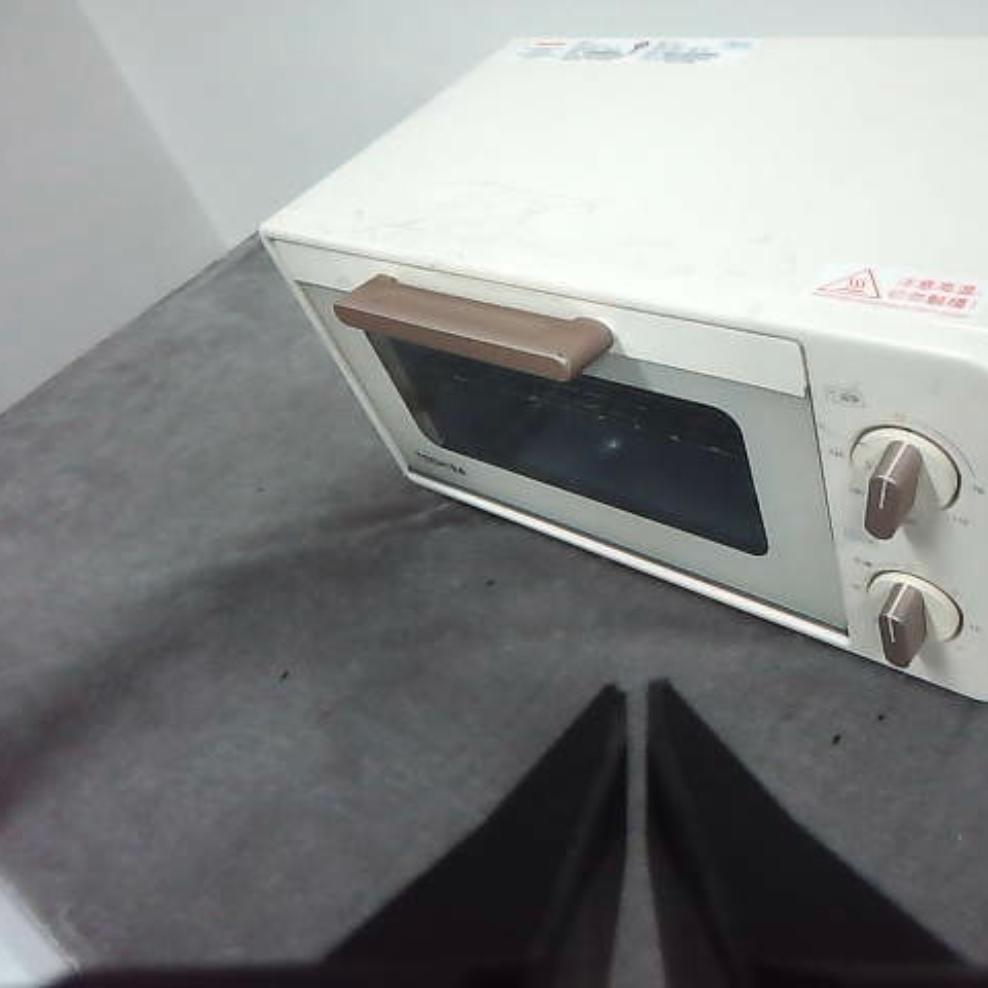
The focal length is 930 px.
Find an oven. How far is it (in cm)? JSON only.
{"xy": [781, 332], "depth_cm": 29.4}
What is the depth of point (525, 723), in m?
0.458
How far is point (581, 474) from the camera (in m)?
0.461
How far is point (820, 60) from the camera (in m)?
0.415
